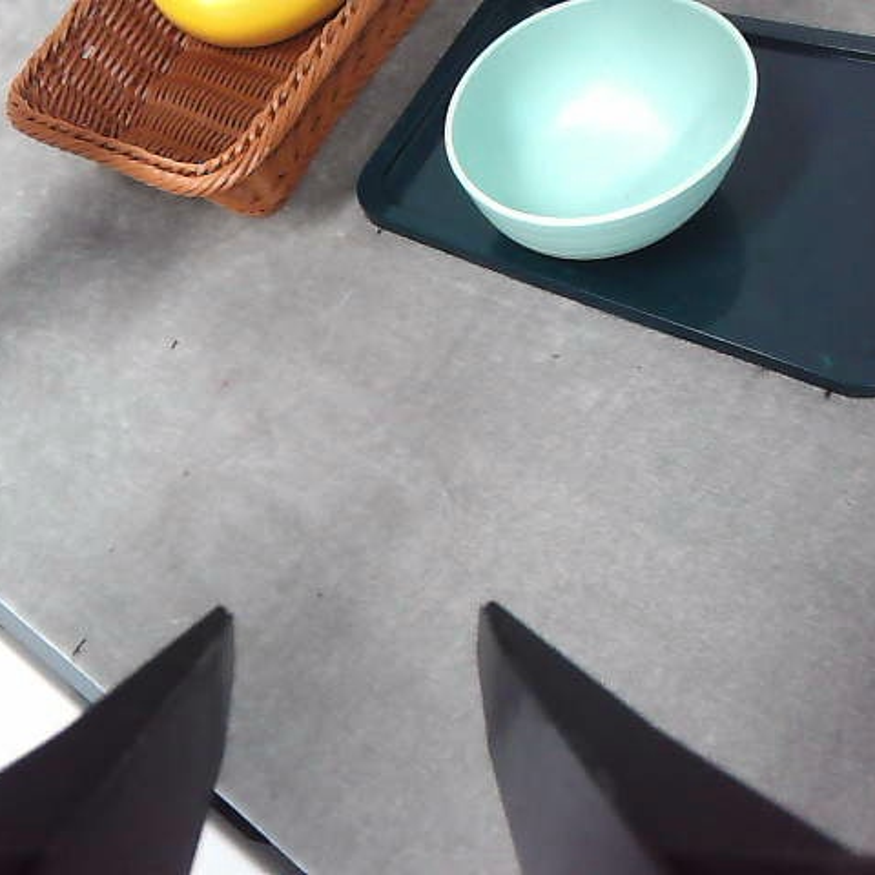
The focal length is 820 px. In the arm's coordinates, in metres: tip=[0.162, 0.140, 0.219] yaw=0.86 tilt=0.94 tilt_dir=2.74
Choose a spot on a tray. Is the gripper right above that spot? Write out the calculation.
Tray: pixel (810, 276)
Going straight down, the gripper lands at: (567, 784)
Gap right in the image ≈ 0.118 m
Gap up in the image ≈ 0.183 m
Image right, in the arm's axes = (cos(yaw), sin(yaw)) = (cos(0.86), sin(0.86)) = (0.652, 0.758)
Image up, in the arm's axes = (-sin(yaw), cos(yaw)) = (-0.758, 0.652)
Move = gap right * image right + gap up * image up = 0.118 * (0.652, 0.758) + 0.183 * (-0.758, 0.652) = (-0.062, 0.209) m
New position = tip + move = (0.162, 0.140) + (-0.062, 0.209) = (0.100, 0.349) m
Distance to move = sqrt((-0.062)^2 + 0.209^2) = 0.218 m
Lined up (within 0.02 m)? 0.218 >= 0.02, so no
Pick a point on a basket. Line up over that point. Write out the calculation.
Basket: pixel (208, 112)
Going straight down, the gripper lands at: (567, 784)
Gap right in the image ≈ -0.162 m
Gap up in the image ≈ 0.370 m
Image right, in the arm's axes = (cos(yaw), sin(yaw)) = (cos(0.86), sin(0.86)) = (0.652, 0.758)
Image up, in the arm's axes = (-sin(yaw), cos(yaw)) = (-0.758, 0.652)
Move = gap right * image right + gap up * image up = -0.162 * (0.652, 0.758) + 0.370 * (-0.758, 0.652) = (-0.386, 0.118) m
New position = tip + move = (0.162, 0.140) + (-0.386, 0.118) = (-0.224, 0.258) m
Distance to move = sqrt((-0.386)^2 + 0.118^2) = 0.404 m
Lined up already (within 0.02 m)? 0.404 >= 0.02, so no
